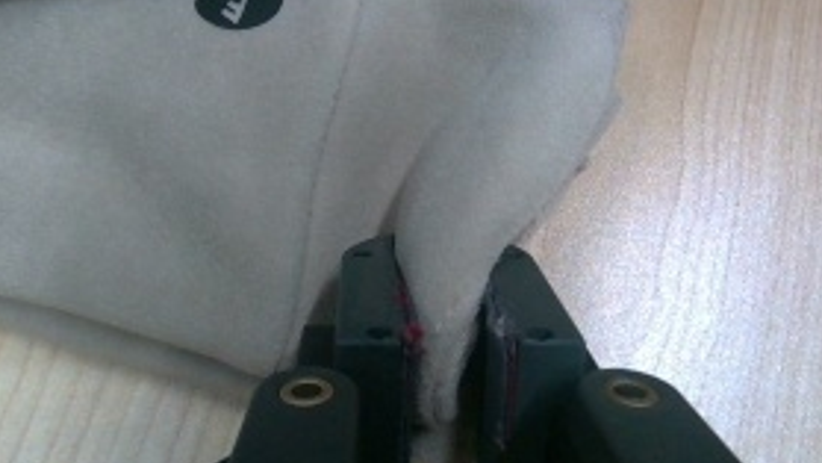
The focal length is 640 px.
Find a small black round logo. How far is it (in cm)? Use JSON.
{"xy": [240, 4], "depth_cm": 13.2}
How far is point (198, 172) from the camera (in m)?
0.11
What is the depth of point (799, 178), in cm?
12.3
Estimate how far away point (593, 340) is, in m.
0.11
